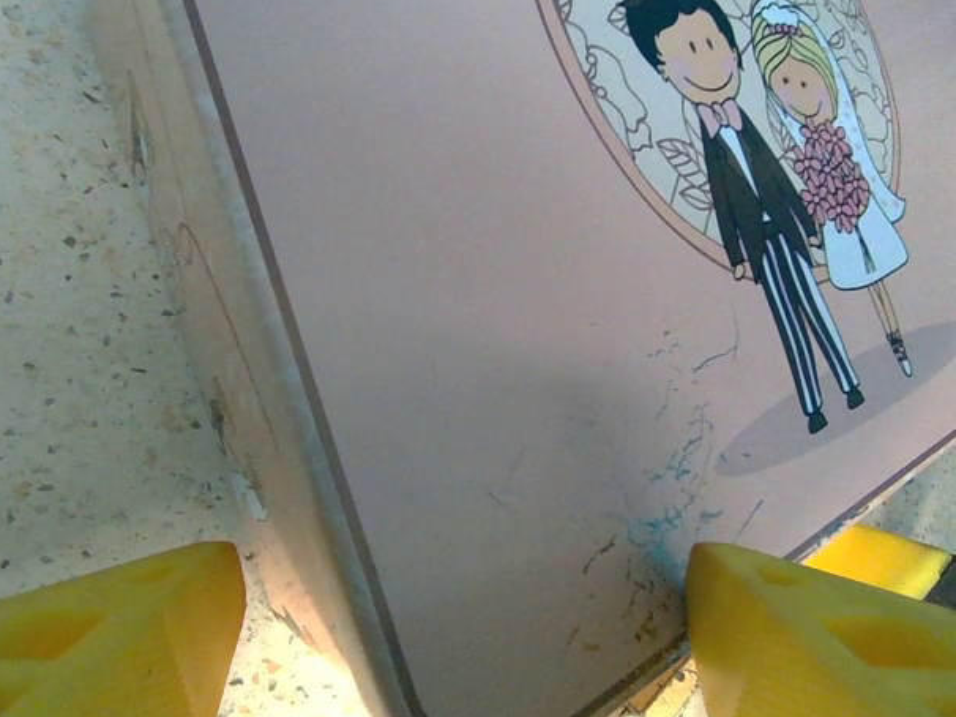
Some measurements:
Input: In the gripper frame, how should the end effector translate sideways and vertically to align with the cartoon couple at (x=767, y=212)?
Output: right by 6.3 centimeters; up by 4.2 centimeters
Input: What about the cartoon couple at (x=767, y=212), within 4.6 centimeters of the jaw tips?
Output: no
